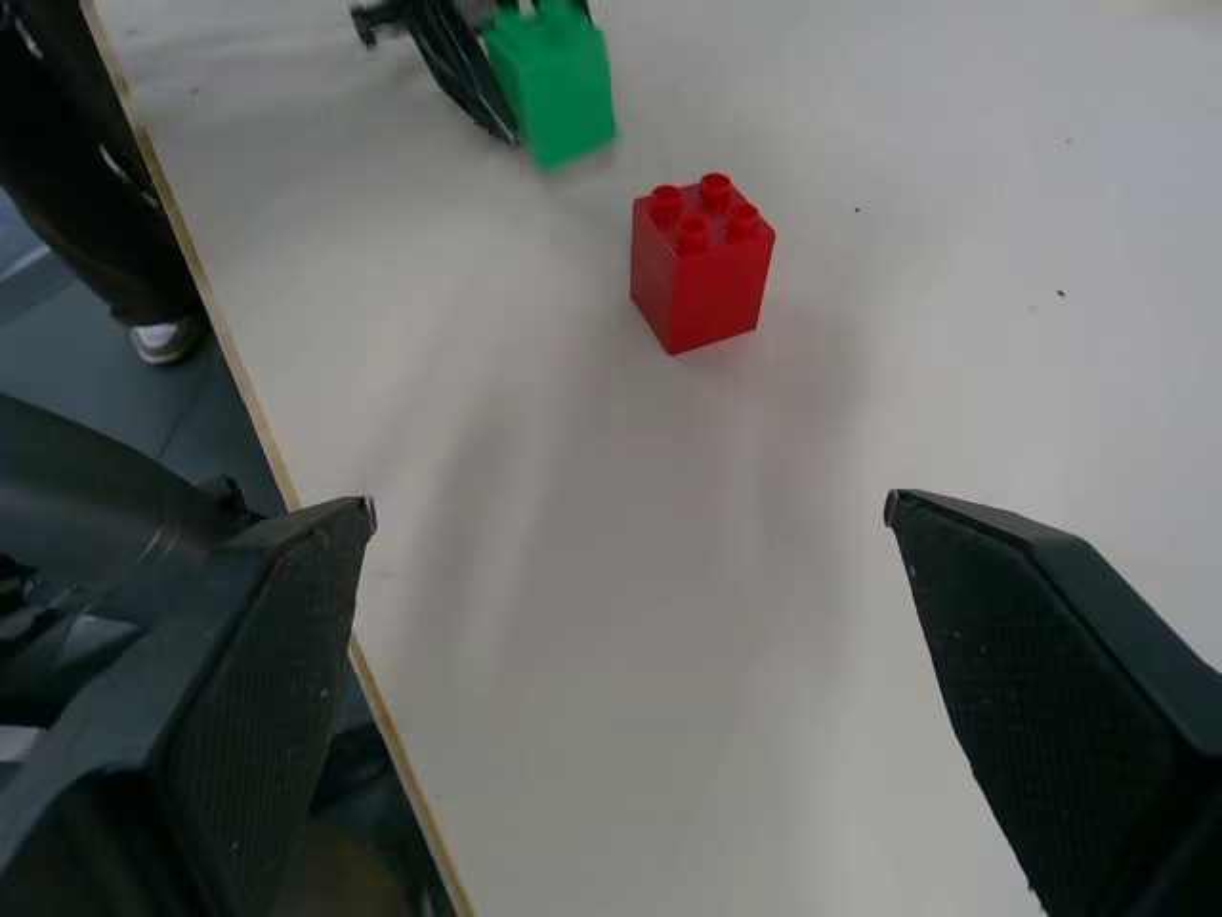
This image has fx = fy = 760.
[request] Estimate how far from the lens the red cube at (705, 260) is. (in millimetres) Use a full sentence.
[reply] The estimated depth of the red cube at (705, 260) from the camera is 204 mm.
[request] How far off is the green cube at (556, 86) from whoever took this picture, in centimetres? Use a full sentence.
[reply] The camera sees the green cube at (556, 86) at a depth of 26.1 cm.
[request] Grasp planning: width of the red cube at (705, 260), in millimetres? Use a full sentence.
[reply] From the image, the width of the red cube at (705, 260) is estimated at 42 mm.
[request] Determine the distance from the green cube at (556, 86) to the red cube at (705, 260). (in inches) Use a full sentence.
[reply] The vector from the green cube at (556, 86) to the red cube at (705, 260) has a length of 4.1 in.
